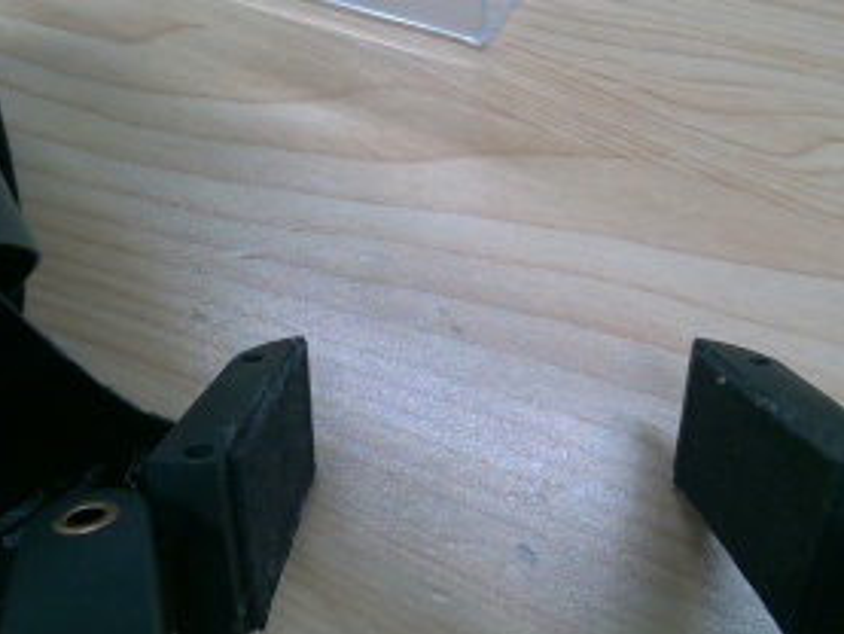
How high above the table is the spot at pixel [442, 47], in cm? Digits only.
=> 0.0
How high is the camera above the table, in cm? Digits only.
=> 10.7
